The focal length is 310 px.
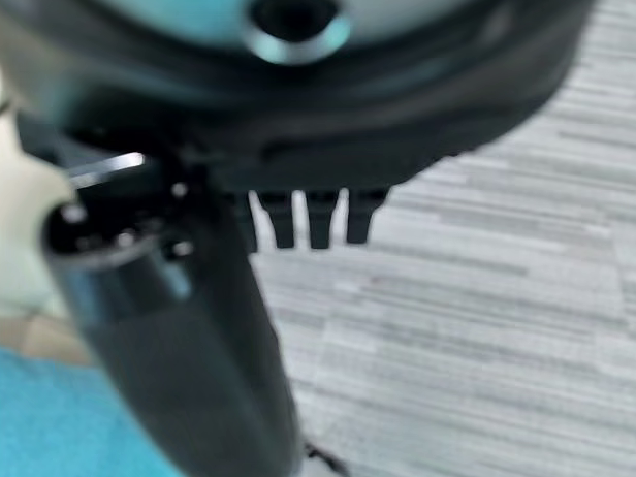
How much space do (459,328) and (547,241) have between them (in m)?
0.29

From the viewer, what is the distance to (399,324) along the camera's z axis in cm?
61.5

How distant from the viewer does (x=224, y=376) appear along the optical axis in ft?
0.24

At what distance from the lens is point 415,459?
51.0 cm

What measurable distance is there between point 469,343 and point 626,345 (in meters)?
0.28

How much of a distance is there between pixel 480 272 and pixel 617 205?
14.33 inches

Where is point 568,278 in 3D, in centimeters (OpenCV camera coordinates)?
(51.0, 8.1, 63.5)

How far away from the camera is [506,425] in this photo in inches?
20.59

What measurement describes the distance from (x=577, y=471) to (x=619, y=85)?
0.97 metres

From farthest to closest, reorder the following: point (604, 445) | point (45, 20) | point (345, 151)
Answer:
point (604, 445) > point (345, 151) > point (45, 20)

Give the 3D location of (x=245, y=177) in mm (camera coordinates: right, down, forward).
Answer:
(-16, -13, 67)

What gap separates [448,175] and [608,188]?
14.03 inches

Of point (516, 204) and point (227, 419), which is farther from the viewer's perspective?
point (516, 204)

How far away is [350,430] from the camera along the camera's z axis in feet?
1.76

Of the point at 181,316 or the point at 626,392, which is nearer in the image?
the point at 181,316

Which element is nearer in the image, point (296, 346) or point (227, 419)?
point (227, 419)

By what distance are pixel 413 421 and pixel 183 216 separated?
60.7 centimetres

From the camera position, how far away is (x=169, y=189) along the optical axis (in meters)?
0.06

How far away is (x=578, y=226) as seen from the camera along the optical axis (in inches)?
26.98

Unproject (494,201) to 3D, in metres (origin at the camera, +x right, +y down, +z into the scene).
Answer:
(0.409, -0.085, 0.729)

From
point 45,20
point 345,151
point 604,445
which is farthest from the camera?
point 604,445

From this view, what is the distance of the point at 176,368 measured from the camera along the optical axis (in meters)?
0.07

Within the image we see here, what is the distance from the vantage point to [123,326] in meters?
0.06
